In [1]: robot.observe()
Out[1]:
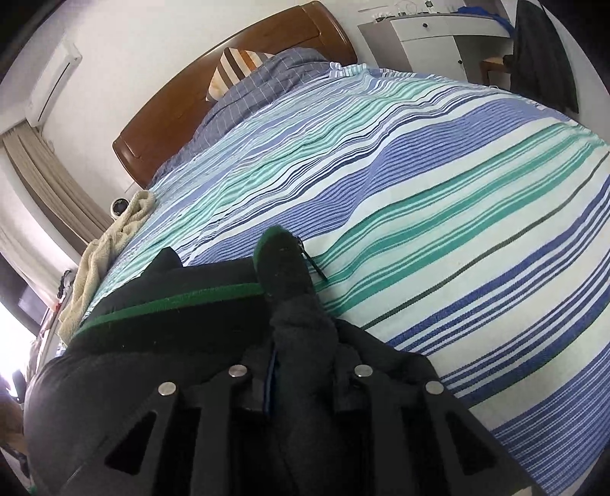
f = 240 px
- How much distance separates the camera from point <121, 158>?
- 1254 mm.
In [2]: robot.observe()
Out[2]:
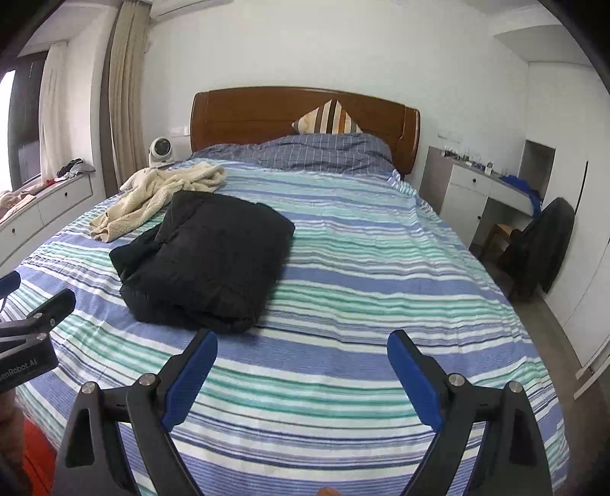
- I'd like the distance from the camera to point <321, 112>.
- 1398 mm.
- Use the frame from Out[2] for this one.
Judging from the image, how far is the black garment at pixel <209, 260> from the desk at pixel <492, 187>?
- 1900 mm.
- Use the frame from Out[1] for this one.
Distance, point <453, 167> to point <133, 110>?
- 1940 mm.
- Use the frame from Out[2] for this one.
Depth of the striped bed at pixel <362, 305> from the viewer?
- 425 mm.
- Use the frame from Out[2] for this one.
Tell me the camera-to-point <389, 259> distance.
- 585 mm.
